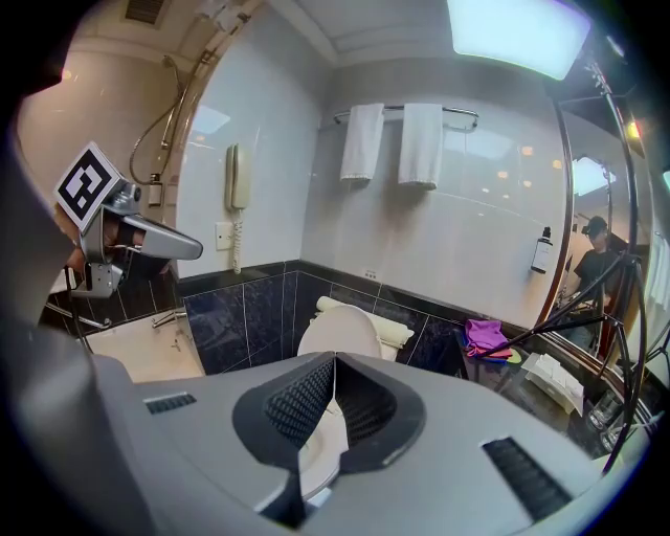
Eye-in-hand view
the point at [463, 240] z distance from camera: 19 inches.
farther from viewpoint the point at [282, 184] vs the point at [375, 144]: The point at [282, 184].
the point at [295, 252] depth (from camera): 32 inches.
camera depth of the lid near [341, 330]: 22 inches.
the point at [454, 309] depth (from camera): 21 inches.
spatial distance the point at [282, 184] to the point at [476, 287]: 35 inches.
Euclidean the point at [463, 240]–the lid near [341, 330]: 22 inches.
